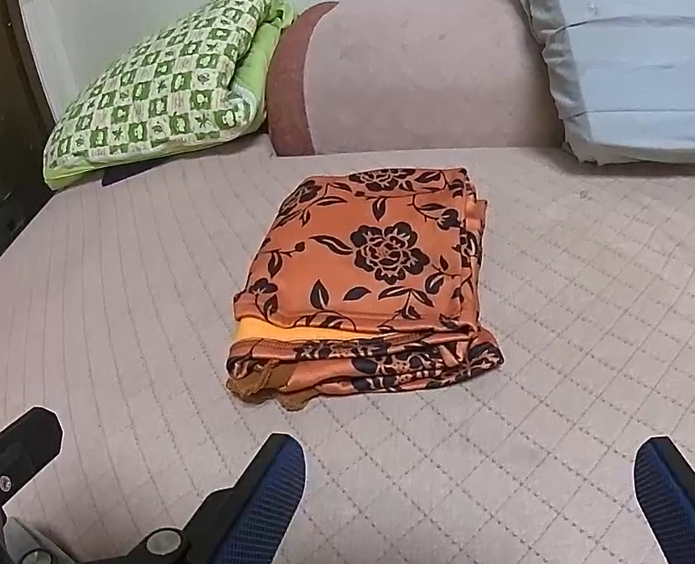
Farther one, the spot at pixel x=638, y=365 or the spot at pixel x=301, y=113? the spot at pixel x=301, y=113
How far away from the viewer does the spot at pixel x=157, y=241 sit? approximately 68 centimeters
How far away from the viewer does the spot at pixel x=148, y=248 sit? approximately 68 centimeters
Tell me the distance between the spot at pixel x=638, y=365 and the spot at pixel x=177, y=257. approximately 55 centimeters
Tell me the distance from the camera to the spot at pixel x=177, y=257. approximately 64 centimeters
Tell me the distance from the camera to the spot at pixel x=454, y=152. approximately 73 centimeters
